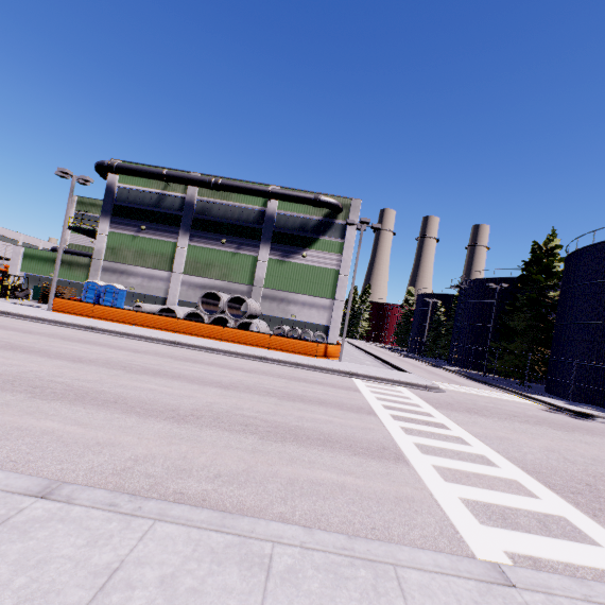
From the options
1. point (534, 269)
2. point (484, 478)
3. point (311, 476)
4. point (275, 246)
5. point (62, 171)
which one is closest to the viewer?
point (311, 476)

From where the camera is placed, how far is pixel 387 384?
59.9 ft

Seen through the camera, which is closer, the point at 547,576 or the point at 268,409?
the point at 547,576

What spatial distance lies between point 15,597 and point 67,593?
0.33m

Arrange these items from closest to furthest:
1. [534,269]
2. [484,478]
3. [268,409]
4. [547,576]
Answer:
1. [547,576]
2. [484,478]
3. [268,409]
4. [534,269]

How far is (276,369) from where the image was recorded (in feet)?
55.3

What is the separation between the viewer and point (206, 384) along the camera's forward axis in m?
11.1

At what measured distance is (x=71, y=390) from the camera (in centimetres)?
822

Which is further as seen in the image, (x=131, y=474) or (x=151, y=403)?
(x=151, y=403)

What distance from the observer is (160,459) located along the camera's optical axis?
5.43m

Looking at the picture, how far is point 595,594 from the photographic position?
337 centimetres

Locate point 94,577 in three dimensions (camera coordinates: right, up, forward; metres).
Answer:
(-1.66, -2.21, 2.66)

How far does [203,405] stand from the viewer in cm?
871

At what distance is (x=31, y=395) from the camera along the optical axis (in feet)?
24.3

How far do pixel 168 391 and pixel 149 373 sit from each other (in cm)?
231

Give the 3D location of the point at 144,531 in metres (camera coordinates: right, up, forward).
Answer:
(-1.56, -2.27, 3.30)

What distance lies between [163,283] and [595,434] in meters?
33.3

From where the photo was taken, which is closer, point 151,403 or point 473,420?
point 151,403

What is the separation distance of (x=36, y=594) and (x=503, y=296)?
47.7 metres

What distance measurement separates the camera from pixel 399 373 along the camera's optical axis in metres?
22.9

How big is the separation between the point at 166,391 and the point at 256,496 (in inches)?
226

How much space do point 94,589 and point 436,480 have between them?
5813 millimetres

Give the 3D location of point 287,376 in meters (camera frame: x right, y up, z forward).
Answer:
(-0.70, -3.41, 15.49)
